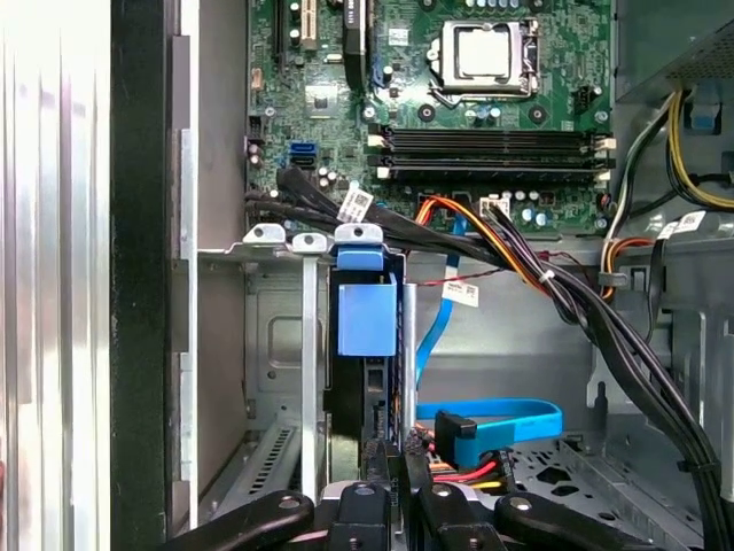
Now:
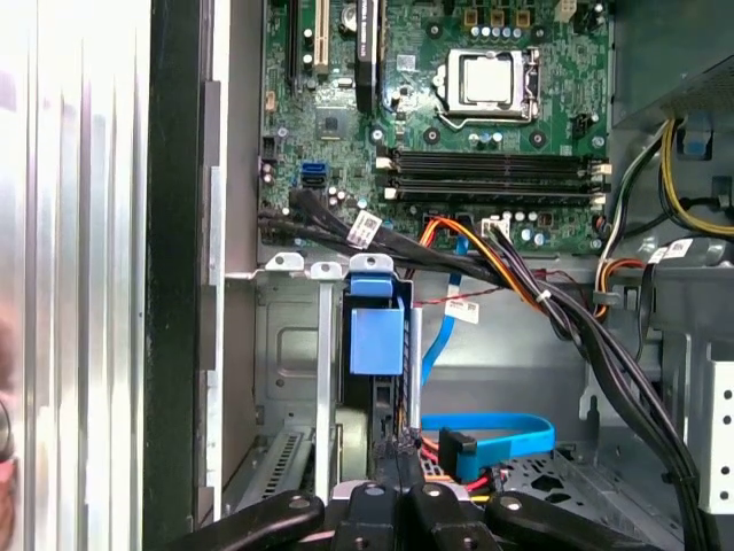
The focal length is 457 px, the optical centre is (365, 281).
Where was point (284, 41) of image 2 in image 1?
[271, 16]
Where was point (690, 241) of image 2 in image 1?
[703, 214]
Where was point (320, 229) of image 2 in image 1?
[309, 208]
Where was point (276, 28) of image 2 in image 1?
[262, 2]
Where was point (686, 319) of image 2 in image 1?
[699, 297]
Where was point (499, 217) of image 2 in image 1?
[498, 196]
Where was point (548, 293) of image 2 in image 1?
[552, 273]
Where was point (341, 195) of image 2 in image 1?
[332, 176]
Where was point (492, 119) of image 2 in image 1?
[489, 94]
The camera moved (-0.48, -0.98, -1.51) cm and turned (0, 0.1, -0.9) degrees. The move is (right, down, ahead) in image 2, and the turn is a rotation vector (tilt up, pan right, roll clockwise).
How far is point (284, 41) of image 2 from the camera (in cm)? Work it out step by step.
Same point in image 1: (271, 16)
Lens distortion: small
Corrected for the turn = (271, 16) rotated by (0, -0.1, 0.9) degrees = (274, 14)
Parallax in y = 14 − 41 = -27 px
Pixels from centre = 14 − 281 = -267 px
Depth = (focal length × move down − pixels from centre × move ahead) ÷ parallax = (457 × (-0.98) − (-267) × (-1.51)) ÷ (-27) = (-447.86 − 403.17) ÷ (-27) = -851.03 ÷ (-27) = 31.5 cm
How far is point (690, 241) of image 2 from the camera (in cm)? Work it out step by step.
Same point in image 1: (703, 214)
Lens distortion: small
Corrected for the turn = (703, 214) rotated by (0, -0.1, 0.9) degrees = (703, 219)
Parallax in y = 219 − 241 = -22 px
Pixels from centre = 219 − 281 = -62 px
Depth = (focal length × move down − pixels from centre × move ahead) ÷ parallax = (457 × (-0.98) − (-62) × (-1.51)) ÷ (-22) = (-447.86 − 93.62) ÷ (-22) = -541.48 ÷ (-22) = 24.6 cm
